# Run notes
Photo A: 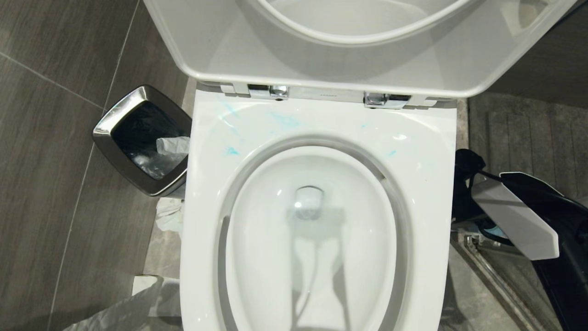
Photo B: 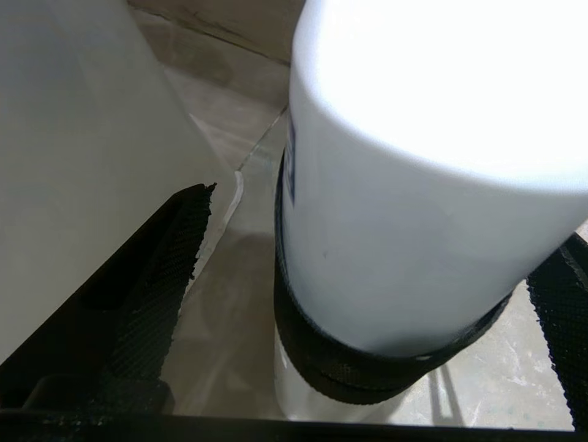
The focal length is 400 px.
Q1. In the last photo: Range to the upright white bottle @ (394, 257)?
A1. I'd say 64 millimetres.

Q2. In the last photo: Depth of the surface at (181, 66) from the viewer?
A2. The depth is 422 millimetres.

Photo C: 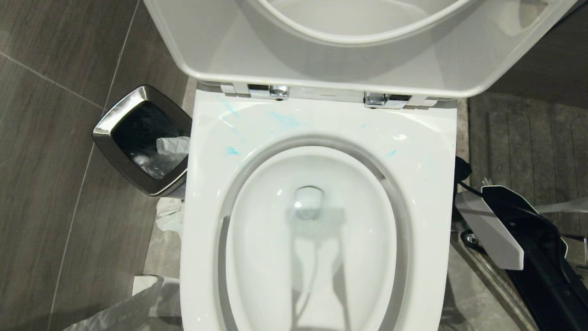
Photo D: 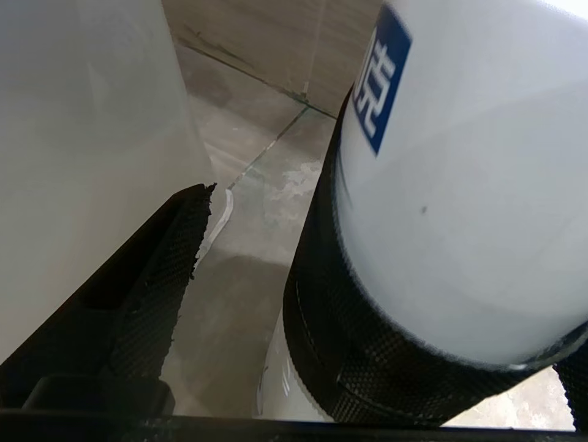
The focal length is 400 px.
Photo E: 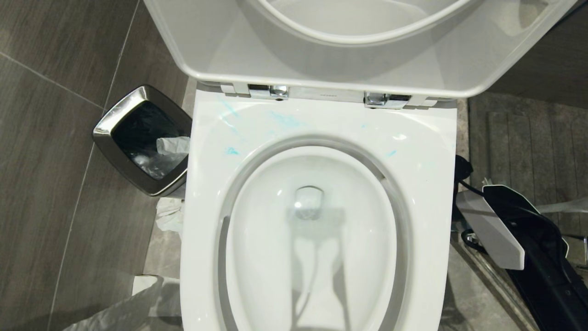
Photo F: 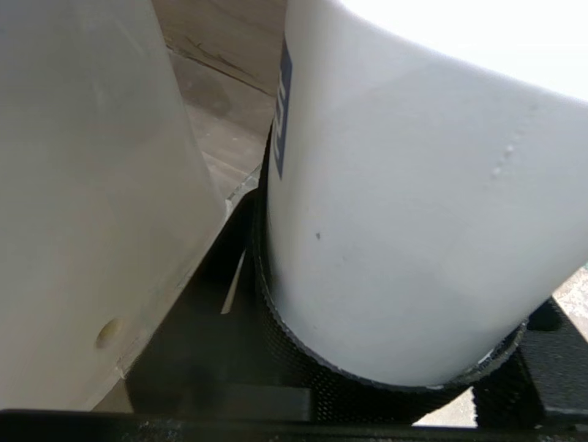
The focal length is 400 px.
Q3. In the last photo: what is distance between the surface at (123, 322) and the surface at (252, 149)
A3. approx 212 millimetres

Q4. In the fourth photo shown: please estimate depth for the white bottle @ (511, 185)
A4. It's about 47 millimetres away.

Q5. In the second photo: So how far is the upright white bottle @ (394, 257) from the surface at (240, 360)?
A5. Around 202 millimetres, point to point.

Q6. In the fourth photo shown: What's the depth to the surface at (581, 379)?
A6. Around 78 millimetres.

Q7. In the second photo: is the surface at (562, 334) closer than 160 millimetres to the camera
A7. yes

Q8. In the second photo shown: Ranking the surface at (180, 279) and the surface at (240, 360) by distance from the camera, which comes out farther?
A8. The surface at (240, 360) lies farther out.

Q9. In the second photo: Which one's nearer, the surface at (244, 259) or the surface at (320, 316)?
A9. Looks like the surface at (320, 316).

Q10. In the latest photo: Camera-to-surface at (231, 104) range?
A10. About 414 millimetres from the camera.

